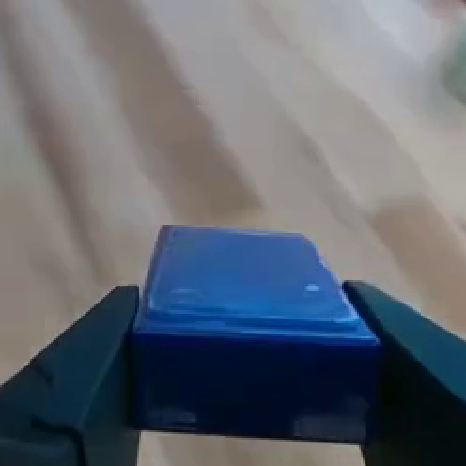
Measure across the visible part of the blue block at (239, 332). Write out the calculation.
Physical size ≈ 3.4 cm
Opposite edges: (132, 325), (378, 342)
Size in the image = √((378 − 132)² + (342 − 325)²) = 247 px
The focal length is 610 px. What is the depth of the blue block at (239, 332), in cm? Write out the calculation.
Depth = focal length × physical size ÷ size in the image = 610 × 3.4 ÷ 247 = 8.4 cm
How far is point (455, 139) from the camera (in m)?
0.331
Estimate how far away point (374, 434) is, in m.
0.086
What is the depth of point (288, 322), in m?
0.088
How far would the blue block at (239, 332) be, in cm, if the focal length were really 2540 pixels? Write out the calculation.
Depth = focal length × physical size ÷ size in the image = 2540 × 3.4 ÷ 247 = 35.0 cm
